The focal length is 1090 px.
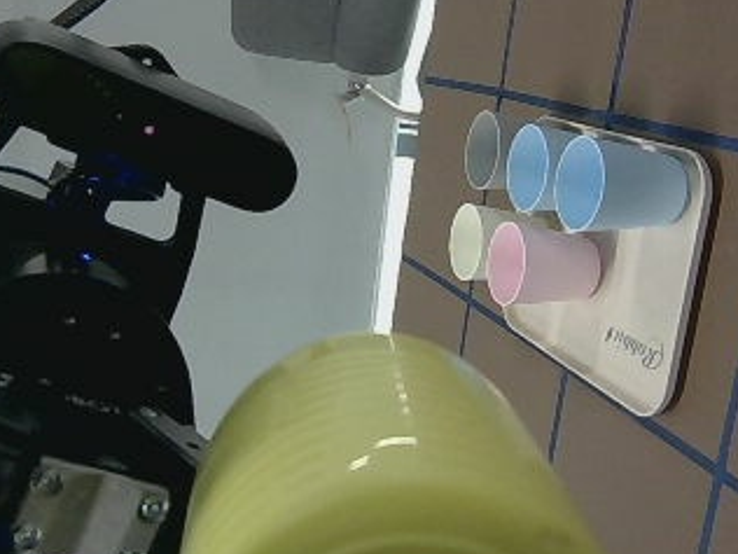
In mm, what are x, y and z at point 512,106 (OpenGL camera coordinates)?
(155, 185, -1184)

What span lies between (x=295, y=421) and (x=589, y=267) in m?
0.849

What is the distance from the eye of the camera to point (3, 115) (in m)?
0.261

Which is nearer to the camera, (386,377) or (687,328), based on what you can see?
(386,377)

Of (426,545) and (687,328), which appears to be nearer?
(426,545)

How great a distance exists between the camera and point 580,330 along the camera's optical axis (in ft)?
3.340

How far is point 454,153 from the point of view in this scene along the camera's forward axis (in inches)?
52.02

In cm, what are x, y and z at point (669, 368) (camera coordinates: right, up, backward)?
(24.0, -7.3, -88.8)

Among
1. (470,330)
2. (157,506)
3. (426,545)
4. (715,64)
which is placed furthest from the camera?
(470,330)

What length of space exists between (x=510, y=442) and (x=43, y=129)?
161 mm

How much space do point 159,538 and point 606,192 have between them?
66.4 cm

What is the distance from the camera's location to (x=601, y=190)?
843 mm

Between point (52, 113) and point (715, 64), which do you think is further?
point (715, 64)

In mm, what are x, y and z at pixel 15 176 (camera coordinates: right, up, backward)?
(-108, 31, -325)

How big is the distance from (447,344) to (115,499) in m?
1.111

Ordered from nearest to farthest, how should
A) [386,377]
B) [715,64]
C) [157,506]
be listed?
[386,377]
[157,506]
[715,64]

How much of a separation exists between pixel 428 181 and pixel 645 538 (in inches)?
24.09

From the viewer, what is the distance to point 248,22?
2.273m

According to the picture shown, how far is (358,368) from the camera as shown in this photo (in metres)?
0.177

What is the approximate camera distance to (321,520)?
5.05 inches

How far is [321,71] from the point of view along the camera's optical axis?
7.770 feet

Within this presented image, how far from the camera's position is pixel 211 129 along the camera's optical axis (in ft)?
0.918

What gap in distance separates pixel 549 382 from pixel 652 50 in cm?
33.4
